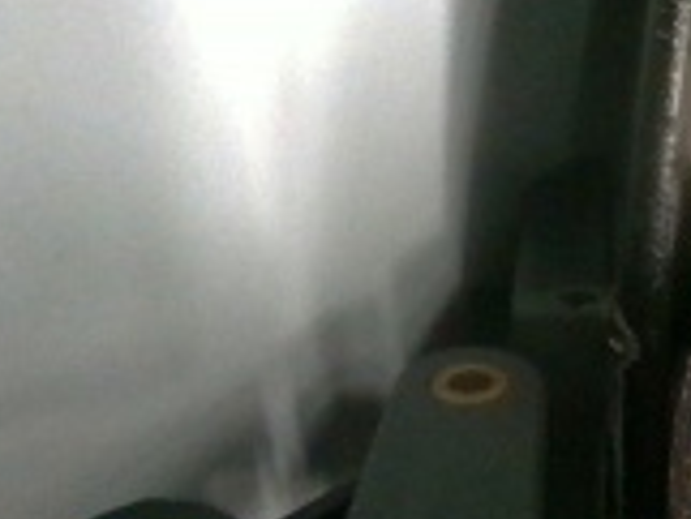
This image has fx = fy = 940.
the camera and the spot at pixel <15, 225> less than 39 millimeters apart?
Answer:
no
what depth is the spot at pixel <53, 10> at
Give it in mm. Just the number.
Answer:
70
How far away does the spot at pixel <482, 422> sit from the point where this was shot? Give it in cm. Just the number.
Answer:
6.9
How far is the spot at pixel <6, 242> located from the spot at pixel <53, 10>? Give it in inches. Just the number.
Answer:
0.7
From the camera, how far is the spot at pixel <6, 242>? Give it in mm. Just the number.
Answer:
73
